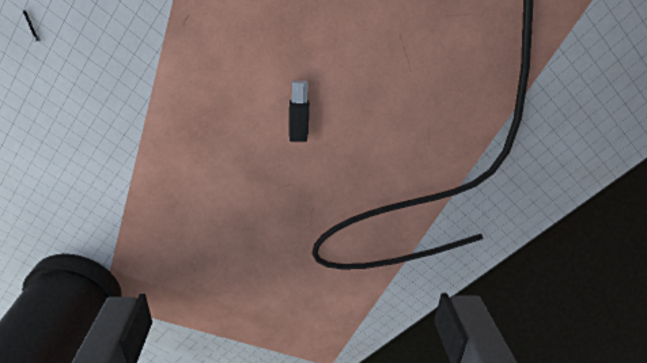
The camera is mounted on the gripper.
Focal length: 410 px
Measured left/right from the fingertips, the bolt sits 7 inches to the left.
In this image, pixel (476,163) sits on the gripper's right.
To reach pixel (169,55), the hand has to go left.
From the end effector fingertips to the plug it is 9 inches.
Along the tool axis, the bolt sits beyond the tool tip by 9 inches.
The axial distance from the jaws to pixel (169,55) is 9 inches.
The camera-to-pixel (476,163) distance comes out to 14 inches.
